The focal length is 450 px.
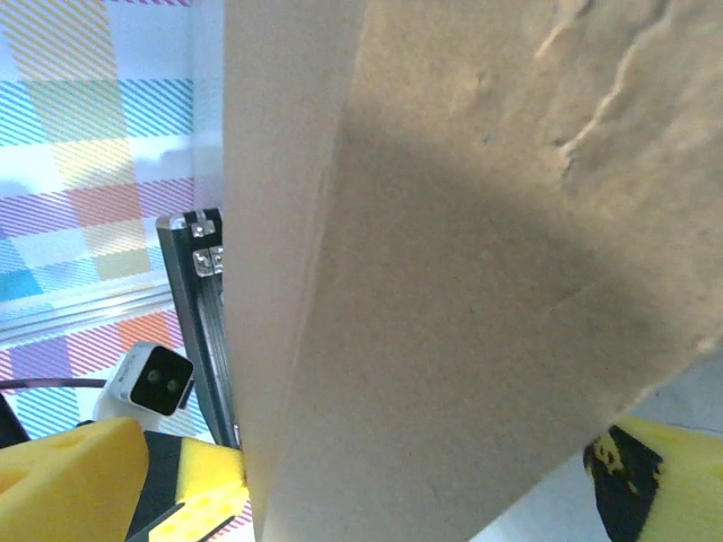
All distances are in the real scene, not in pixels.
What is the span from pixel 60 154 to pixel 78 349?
439 mm

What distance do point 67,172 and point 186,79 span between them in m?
0.204

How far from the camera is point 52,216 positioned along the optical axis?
0.616 metres

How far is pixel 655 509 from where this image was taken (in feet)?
0.237

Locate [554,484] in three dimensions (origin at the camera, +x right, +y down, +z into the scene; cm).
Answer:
(6.9, 7.4, 15.4)

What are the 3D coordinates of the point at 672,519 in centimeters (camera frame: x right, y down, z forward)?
(4.9, 3.9, 6.9)

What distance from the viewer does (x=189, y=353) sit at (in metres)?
0.508

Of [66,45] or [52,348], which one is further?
[52,348]

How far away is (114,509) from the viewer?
8.4cm

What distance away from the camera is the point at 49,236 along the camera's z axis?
0.650m

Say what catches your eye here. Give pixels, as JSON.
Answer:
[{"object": "cardboard wall", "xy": [452, 315]}]

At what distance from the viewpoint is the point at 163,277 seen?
87.5 cm

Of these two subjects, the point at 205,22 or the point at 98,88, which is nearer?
the point at 205,22

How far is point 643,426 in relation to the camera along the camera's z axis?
0.268 ft

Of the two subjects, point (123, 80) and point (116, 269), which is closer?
point (123, 80)

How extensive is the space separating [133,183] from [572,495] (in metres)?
0.647

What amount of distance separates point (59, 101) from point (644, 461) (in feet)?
1.923

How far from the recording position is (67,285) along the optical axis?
77.3cm
